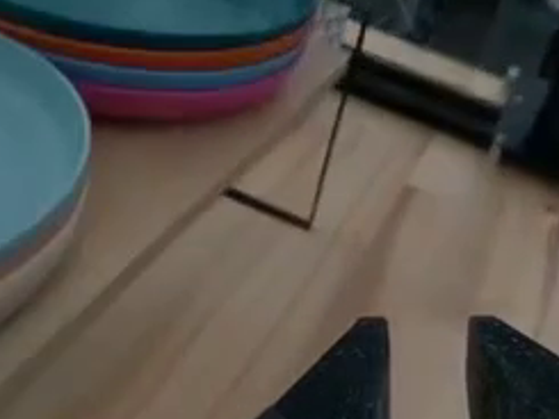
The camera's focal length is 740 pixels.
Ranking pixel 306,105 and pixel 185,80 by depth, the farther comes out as pixel 306,105.
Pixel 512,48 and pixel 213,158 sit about 276.4 cm from each other.
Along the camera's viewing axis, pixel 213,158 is 35.2 cm out.
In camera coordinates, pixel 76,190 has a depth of 25.7 cm.
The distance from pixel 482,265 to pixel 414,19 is 277.3 cm.
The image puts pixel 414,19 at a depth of 317.3 cm.
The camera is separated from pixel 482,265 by 57.4 cm.
